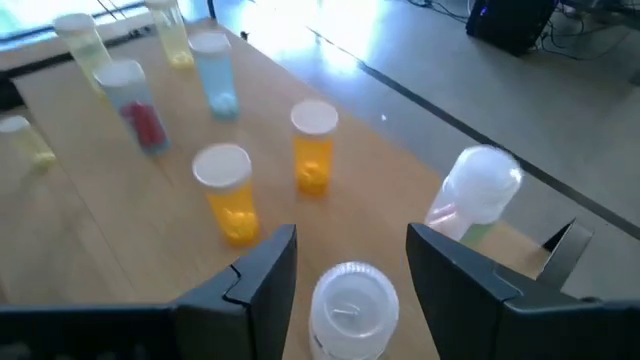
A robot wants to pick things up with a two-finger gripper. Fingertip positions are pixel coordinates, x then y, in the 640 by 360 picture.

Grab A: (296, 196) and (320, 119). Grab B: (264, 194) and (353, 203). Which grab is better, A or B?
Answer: A

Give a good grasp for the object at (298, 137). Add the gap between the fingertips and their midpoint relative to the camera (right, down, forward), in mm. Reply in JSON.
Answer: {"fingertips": [[275, 154], [352, 155]], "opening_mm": 47, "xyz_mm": [-7, -16, 199]}

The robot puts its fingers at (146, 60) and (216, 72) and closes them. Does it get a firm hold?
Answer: No

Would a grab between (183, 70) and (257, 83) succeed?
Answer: Yes

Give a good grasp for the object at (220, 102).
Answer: [[183, 79], [253, 78]]

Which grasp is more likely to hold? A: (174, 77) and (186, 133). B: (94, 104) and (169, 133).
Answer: B

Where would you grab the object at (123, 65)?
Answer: [[112, 132], [162, 91]]

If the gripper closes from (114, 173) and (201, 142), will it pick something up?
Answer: No

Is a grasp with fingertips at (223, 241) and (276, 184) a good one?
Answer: Yes

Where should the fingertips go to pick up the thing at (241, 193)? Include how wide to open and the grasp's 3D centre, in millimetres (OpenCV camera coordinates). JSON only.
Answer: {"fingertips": [[188, 216], [275, 187]], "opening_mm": 48, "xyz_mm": [-50, 11, 175]}

